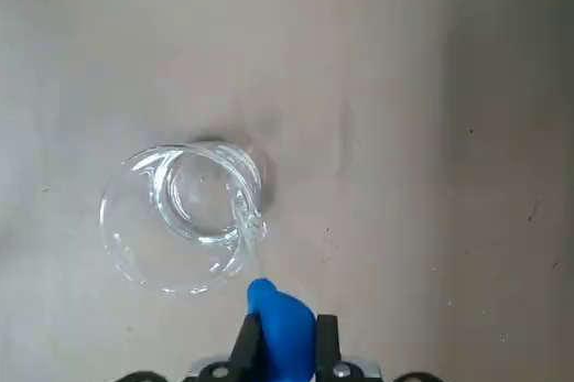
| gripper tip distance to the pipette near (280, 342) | 2 centimetres |
